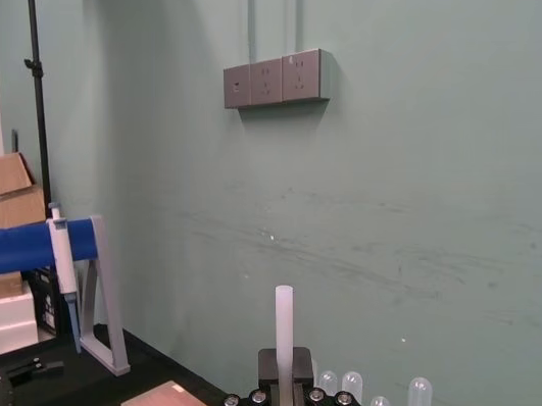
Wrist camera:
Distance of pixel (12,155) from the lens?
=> about 1662 mm
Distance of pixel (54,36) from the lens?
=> about 1648 mm
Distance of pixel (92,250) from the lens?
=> about 689 mm
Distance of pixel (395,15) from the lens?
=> about 675 mm
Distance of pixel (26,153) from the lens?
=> about 2085 mm
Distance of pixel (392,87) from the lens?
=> about 689 mm
